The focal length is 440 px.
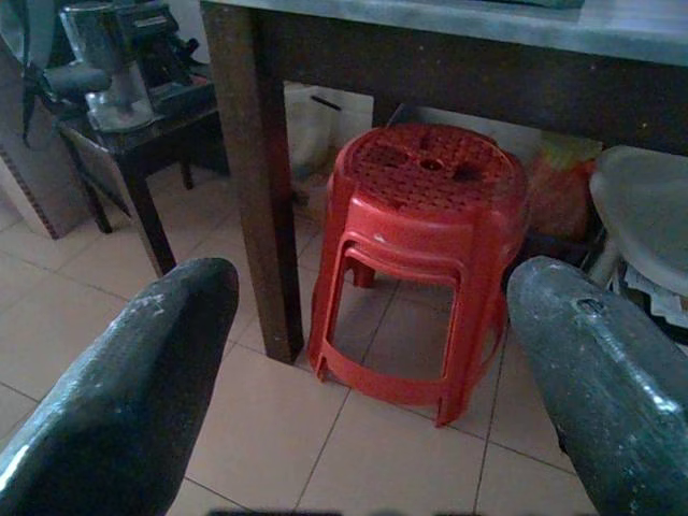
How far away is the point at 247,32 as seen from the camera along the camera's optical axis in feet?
1.478

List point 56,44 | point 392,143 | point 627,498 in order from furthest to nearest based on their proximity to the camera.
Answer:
1. point 56,44
2. point 392,143
3. point 627,498

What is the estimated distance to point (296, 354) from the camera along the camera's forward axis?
0.930 meters

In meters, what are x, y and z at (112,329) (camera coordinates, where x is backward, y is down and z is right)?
(-0.067, 0.011, -0.037)

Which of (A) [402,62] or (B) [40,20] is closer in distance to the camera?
(A) [402,62]

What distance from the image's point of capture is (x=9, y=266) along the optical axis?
43.17 inches

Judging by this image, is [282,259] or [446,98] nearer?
[446,98]

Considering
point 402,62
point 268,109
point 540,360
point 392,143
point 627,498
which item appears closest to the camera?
point 627,498

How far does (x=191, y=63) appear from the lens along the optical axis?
951mm

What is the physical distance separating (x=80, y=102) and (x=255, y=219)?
444mm

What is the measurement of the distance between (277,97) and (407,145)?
9.42 inches

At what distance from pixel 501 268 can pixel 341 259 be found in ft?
0.759

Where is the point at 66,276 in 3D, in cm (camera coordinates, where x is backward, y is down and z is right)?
(-107.6, 4.8, -71.0)

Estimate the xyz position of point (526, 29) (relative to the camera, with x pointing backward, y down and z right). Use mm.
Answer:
(-334, -176, 135)

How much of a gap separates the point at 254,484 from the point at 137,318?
806mm

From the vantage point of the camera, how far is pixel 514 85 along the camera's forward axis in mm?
395

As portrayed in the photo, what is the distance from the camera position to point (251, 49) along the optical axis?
463mm

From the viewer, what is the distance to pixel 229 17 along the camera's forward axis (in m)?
0.444

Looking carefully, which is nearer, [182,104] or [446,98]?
[446,98]

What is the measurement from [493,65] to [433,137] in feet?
1.043

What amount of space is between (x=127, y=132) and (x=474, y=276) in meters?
0.662

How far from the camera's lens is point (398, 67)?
42.6 centimetres

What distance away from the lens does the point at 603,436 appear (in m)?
0.067
